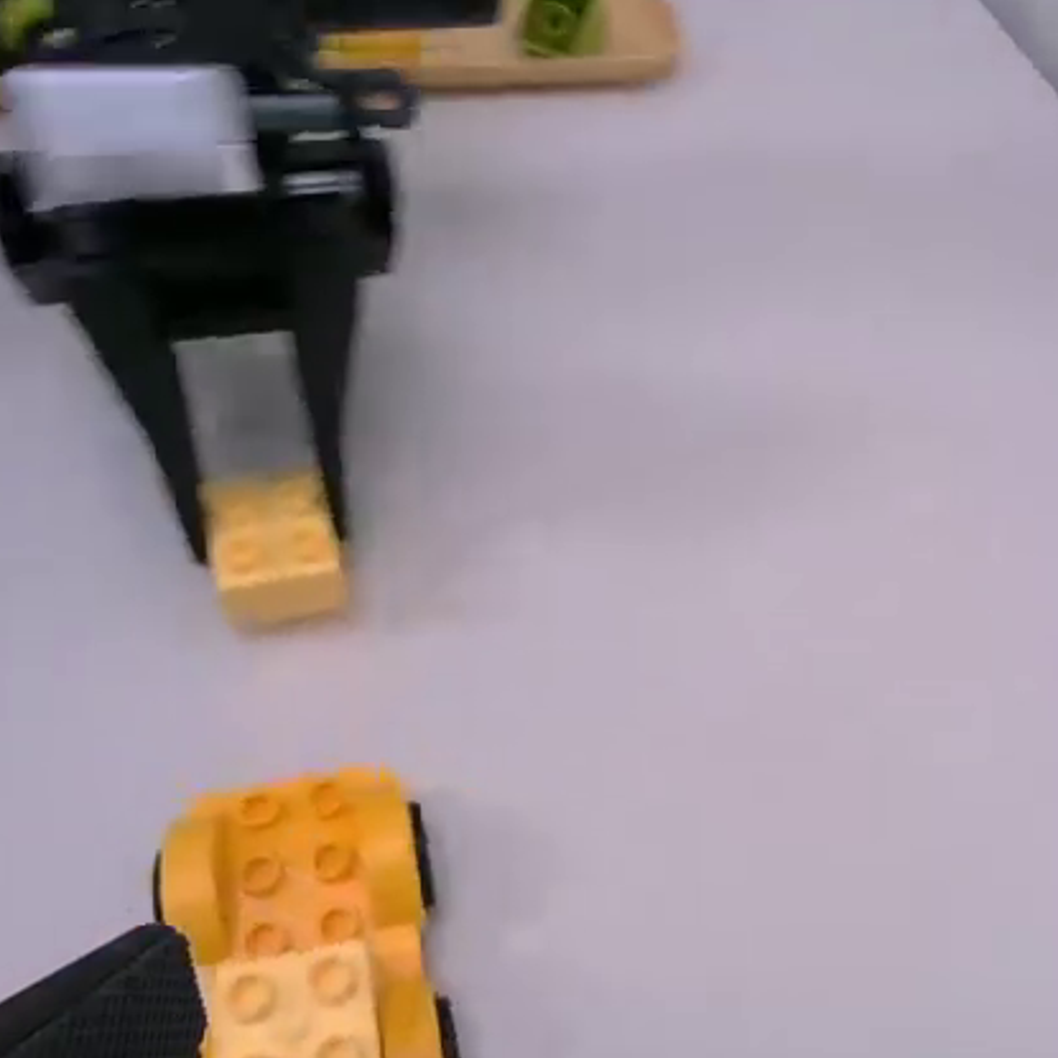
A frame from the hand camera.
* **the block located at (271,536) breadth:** 34 mm
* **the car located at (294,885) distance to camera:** 233 mm
